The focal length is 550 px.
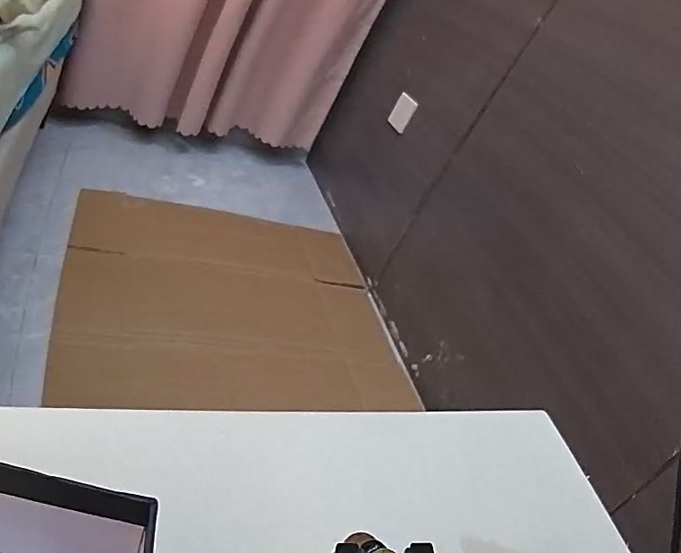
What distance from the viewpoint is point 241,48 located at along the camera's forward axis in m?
1.412

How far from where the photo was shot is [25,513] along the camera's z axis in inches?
5.44

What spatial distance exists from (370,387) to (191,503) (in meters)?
0.827

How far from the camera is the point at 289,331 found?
3.459 feet

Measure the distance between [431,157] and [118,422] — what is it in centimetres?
104.5

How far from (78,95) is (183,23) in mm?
348

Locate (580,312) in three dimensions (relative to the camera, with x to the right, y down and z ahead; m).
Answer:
(0.353, 0.042, 0.764)

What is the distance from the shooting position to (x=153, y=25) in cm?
129.5

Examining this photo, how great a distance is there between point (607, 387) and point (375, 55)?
1.164 metres

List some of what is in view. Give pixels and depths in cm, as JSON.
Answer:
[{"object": "tabletop", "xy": [233, 475], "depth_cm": 22.8}]

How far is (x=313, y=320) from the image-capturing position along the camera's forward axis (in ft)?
3.633

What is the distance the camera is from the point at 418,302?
1.121 m

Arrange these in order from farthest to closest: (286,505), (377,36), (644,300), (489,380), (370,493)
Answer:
(377,36)
(489,380)
(644,300)
(370,493)
(286,505)

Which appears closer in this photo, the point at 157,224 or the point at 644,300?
the point at 644,300

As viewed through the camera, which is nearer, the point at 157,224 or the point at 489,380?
the point at 489,380

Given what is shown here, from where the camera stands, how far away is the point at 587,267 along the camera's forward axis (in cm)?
76.9

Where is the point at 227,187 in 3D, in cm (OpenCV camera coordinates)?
(-29.7, -24.5, 144.1)

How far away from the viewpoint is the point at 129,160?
4.475ft
